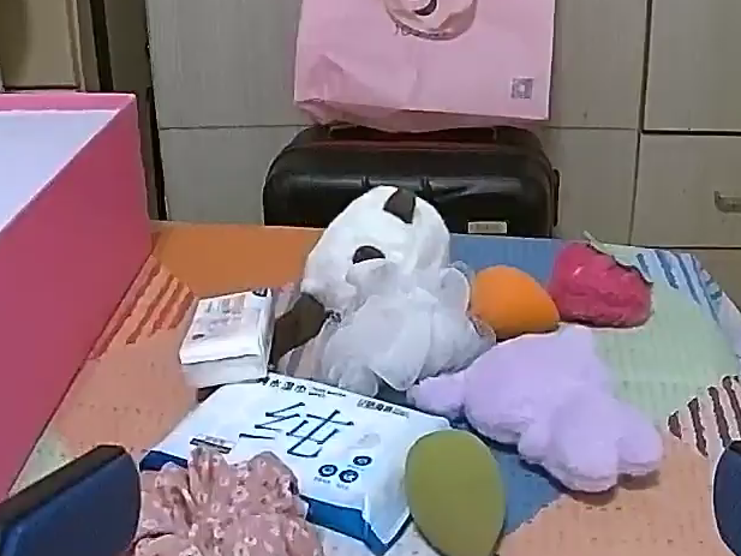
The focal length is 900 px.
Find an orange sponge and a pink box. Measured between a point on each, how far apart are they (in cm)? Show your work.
Orange sponge: pixel (508, 298), depth ≈ 47.6 cm
Pink box: pixel (15, 222), depth ≈ 37.7 cm
Offset across the image ≈ 23.4 cm
Depth offset = 47.6 − 37.7 = 9.9 cm
Total distance = √(offset across the image² + depth offset²) = √(23.4² + 9.9²) = 25.4 cm
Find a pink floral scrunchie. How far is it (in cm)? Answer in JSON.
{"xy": [228, 552], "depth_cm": 29.8}
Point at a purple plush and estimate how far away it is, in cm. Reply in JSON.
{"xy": [535, 395], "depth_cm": 39.5}
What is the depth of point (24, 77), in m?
1.346
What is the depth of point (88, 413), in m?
0.428
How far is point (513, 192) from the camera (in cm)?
105.2
